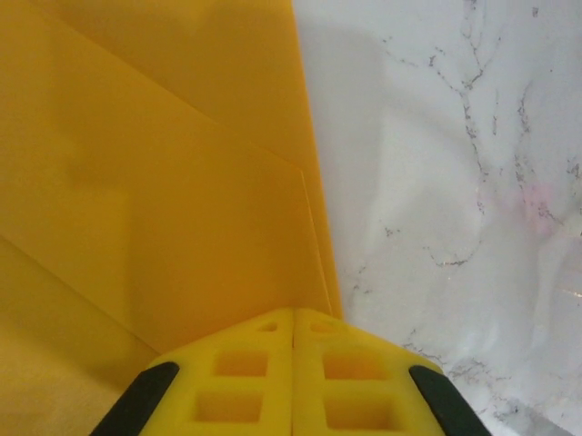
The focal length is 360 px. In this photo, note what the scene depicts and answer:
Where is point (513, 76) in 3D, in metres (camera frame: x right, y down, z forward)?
(0.080, -0.050, 0.127)

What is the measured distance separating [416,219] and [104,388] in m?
0.094

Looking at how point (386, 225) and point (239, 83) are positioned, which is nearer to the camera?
point (239, 83)

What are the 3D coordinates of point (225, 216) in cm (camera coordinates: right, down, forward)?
(-1.4, 0.0, 7.8)

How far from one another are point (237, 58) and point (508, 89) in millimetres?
105

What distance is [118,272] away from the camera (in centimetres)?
7.0

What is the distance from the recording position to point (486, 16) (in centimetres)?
11.3

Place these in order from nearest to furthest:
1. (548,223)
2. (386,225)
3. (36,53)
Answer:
1. (36,53)
2. (386,225)
3. (548,223)

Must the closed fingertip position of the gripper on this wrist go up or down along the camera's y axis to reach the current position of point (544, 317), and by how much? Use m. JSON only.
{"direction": "down", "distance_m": 0.023}

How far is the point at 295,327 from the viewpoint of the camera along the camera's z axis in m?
0.078

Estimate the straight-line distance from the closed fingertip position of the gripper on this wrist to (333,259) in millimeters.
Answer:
21

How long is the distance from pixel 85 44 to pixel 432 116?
3.60 inches

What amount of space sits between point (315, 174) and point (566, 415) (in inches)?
10.79

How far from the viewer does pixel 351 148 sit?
9.3 cm

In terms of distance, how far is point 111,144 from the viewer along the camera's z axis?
0.212ft

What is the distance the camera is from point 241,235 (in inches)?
3.19

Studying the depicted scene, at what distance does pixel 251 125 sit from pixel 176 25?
0.023 metres

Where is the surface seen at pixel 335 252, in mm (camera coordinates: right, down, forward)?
(12, 10, 97)

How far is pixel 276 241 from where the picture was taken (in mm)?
85

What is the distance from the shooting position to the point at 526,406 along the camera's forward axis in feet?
0.645

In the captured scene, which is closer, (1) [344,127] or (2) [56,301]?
(2) [56,301]

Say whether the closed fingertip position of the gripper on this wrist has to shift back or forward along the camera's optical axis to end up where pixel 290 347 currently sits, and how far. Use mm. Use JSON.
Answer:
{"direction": "back", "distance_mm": 25}

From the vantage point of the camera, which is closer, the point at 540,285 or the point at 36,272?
the point at 36,272

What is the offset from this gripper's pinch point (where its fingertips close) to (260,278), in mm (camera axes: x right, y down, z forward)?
(-8, -15, -10)

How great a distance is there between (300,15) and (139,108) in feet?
0.134

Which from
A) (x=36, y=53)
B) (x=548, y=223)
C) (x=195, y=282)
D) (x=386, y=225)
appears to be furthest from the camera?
(x=548, y=223)

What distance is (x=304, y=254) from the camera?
0.090 meters
